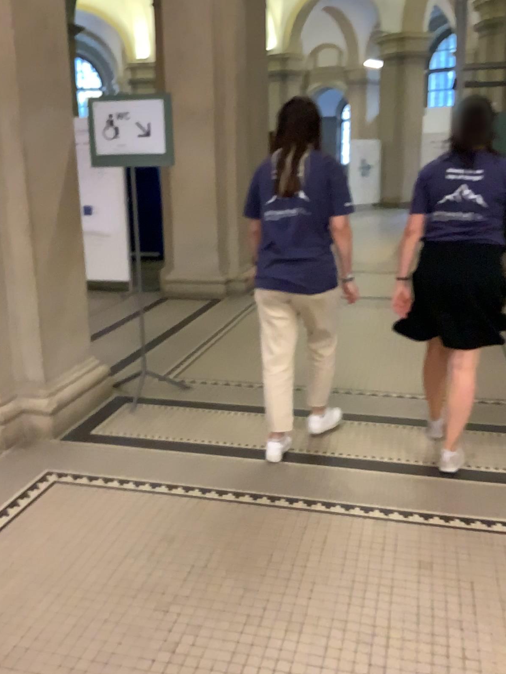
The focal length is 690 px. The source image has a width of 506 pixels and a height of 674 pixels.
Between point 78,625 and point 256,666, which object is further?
point 78,625

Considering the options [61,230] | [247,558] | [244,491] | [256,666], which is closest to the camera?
[256,666]

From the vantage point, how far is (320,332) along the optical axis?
11.1 ft

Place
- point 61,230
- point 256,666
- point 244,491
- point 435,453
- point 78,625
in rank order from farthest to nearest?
point 61,230 > point 435,453 > point 244,491 > point 78,625 > point 256,666

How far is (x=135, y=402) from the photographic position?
4.18m

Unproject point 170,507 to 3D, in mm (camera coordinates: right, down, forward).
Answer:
(-353, 728, 2958)

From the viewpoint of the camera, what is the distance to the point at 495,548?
261 centimetres

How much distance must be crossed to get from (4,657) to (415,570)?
1.38 meters

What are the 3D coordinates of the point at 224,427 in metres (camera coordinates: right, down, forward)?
(-0.16, 0.50, 3.79)

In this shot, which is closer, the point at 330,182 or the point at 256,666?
the point at 256,666

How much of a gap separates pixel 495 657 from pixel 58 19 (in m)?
3.63

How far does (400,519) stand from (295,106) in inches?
75.1

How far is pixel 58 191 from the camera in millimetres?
3817

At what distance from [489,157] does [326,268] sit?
2.82ft

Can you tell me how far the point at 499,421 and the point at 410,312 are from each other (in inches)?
41.3

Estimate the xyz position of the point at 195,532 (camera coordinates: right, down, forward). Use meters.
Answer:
(-0.23, 0.78, 2.75)

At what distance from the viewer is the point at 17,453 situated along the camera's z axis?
3.52 metres

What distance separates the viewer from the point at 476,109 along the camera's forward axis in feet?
9.78

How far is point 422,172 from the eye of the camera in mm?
3120

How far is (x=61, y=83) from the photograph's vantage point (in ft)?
12.3

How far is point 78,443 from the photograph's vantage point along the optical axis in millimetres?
3614

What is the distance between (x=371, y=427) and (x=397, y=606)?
5.13 ft
